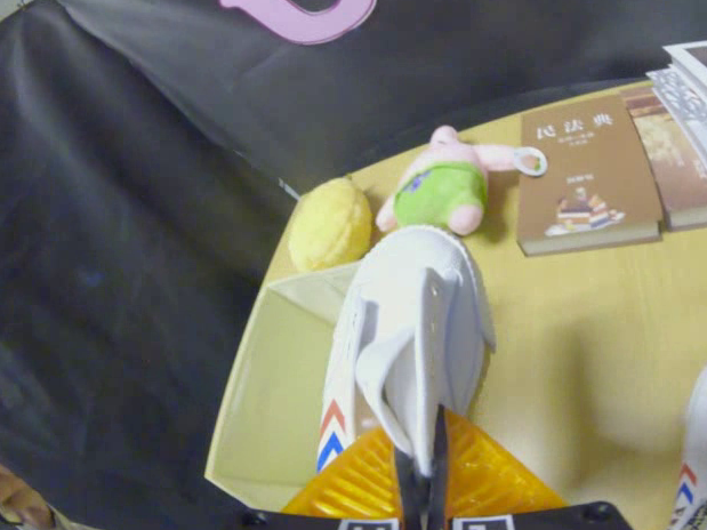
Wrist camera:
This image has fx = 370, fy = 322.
the point at [292, 178] depth estimate - 103.4 centimeters
the yellow round plush @ [330, 223] distance to camera - 59.0 centimeters
farther object (the brown book @ [587, 179] | the point at [110, 242]) - the point at [110, 242]
camera range to the open pale storage box @ [267, 385] - 39.9 centimeters
distance from the open pale storage box @ [267, 385] to the yellow round plush @ [330, 223] - 30.5 centimeters
closer one (the point at [583, 155], the point at [299, 3]) - the point at [583, 155]
camera depth of the pink plush toy @ [444, 186] - 43.3 centimeters
closer to camera (the point at [367, 471] vs the point at [304, 63]) - the point at [367, 471]
